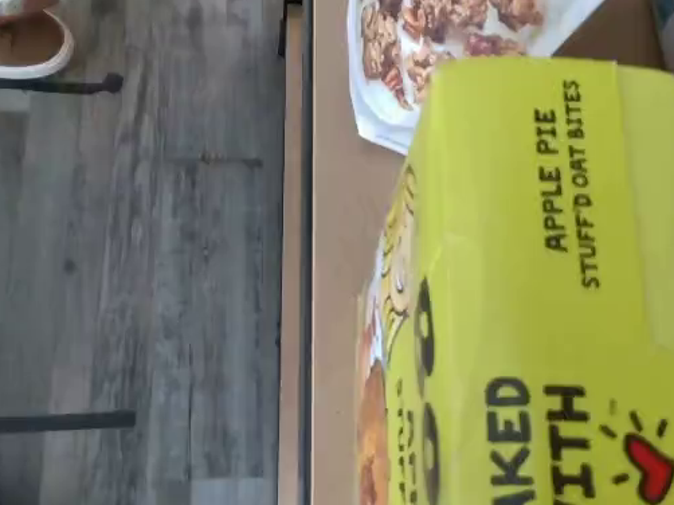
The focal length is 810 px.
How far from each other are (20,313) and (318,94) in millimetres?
804

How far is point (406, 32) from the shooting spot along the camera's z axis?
264mm

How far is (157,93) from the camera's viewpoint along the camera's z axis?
115.1 centimetres

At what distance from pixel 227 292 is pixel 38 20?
45.5 cm

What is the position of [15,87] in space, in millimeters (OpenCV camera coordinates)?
(-448, -229, 1135)

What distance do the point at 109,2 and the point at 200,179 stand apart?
1.059 ft

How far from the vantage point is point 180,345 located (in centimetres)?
101.8

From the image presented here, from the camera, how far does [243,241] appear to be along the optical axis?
1.078m

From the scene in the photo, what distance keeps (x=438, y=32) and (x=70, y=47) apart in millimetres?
987

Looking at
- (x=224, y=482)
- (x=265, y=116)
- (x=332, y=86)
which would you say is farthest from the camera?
(x=265, y=116)

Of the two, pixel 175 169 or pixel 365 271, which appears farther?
pixel 175 169

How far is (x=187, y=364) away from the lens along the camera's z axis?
39.76 inches

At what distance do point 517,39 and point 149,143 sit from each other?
3.113ft

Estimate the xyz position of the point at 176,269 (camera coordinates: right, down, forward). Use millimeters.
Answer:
(-209, 22, 1055)

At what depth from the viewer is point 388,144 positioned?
0.310 m

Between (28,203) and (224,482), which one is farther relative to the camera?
(28,203)

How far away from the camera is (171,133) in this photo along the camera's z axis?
44.44 inches

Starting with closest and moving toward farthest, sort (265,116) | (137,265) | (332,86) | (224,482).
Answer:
(332,86), (224,482), (137,265), (265,116)

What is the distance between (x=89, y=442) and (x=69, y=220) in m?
0.291

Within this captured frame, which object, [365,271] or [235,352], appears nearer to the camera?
[365,271]

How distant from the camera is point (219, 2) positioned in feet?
3.996

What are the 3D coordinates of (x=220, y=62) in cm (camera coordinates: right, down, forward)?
(-16.9, -27.6, 117.9)

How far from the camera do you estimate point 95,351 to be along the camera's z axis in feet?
3.303
